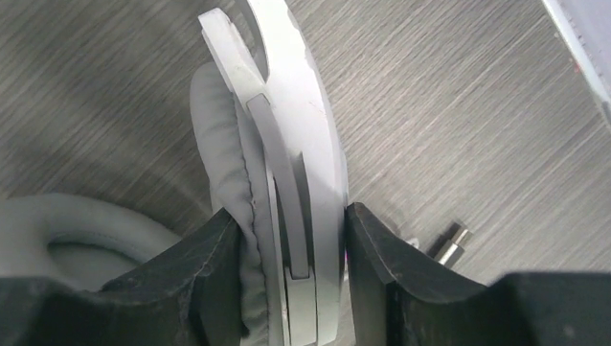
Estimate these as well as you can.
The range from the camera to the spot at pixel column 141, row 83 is 211 millimetres.
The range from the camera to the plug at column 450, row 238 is 278 millimetres.
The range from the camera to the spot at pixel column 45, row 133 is 208 millimetres.
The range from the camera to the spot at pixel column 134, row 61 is 207 millimetres.
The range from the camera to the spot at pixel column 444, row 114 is 252 millimetres.
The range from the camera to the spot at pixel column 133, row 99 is 212 millimetres.
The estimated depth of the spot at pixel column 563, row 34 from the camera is 254 millimetres.
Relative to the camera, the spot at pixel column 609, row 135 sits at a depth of 283 millimetres.
